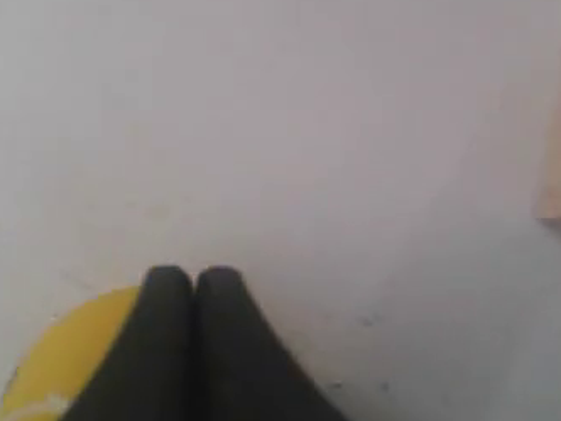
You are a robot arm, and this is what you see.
What's the depth of point [514, 242] in this frame? Roughly is fine. Write numbers in words. -> one hundred seventy-two millimetres
What's the depth of point [186, 240] in this frame? Roughly is fine. Write numbers in words. -> one hundred seventy-three millimetres
What's the depth of point [401, 215] in this frame? Roughly is fine. Write numbers in words. -> one hundred seventy-three millimetres
What's the depth of point [369, 208] in this frame? Roughly is fine. Write numbers in words. -> one hundred seventy-three millimetres
What's the depth of point [386, 92] in this frame? Roughly is fine. Write numbers in words. -> one hundred seventy-five millimetres
What's the depth of point [543, 408] in this frame? Roughly is fine. Write numbers in words. -> one hundred seventy-three millimetres
